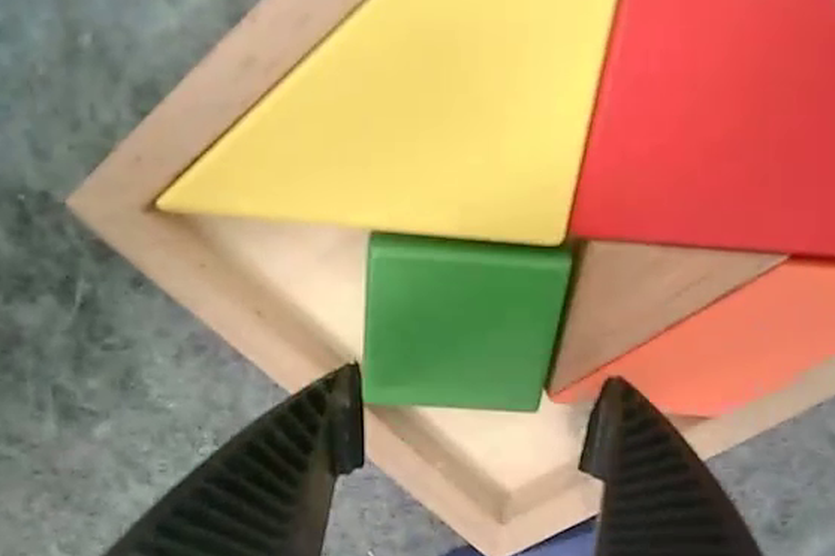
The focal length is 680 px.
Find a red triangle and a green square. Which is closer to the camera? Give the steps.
Red triangle: at (738, 88), depth ≈ 10.0 cm
Green square: at (463, 320), depth ≈ 12.1 cm
Compare the depths: 10.0 < 12.1
Answer: red triangle
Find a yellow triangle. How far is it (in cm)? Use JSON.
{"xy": [425, 88], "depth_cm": 10.3}
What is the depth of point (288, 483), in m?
0.095
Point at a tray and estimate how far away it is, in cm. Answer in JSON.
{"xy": [229, 302], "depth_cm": 12.3}
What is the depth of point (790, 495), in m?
0.156
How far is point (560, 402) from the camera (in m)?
0.132
